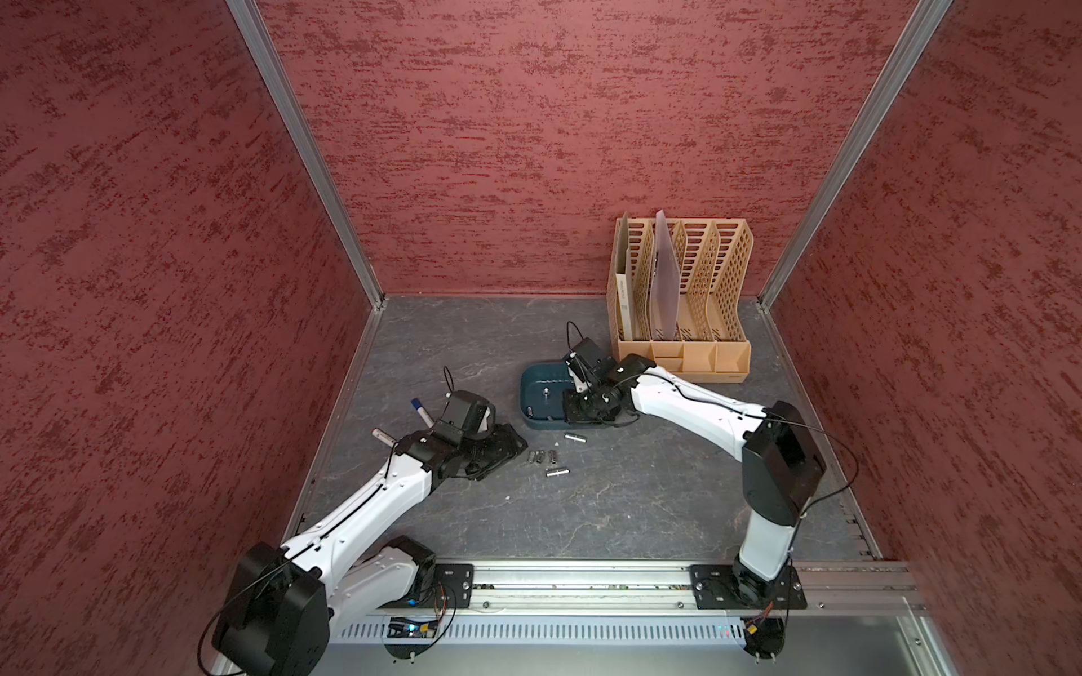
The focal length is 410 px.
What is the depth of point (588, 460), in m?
0.914
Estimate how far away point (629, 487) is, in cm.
87.9
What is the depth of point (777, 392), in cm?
103.8
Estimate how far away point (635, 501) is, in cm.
85.8
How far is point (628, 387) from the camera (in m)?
0.606
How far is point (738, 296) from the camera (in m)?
1.065
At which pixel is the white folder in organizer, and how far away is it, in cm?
(622, 288), 88.5 cm
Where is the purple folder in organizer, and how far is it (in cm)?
(664, 328), 115.3 cm
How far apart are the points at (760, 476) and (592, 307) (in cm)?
79.0
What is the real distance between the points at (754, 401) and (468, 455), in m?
0.725
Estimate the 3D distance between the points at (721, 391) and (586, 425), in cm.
44.2
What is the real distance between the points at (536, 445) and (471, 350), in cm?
32.8
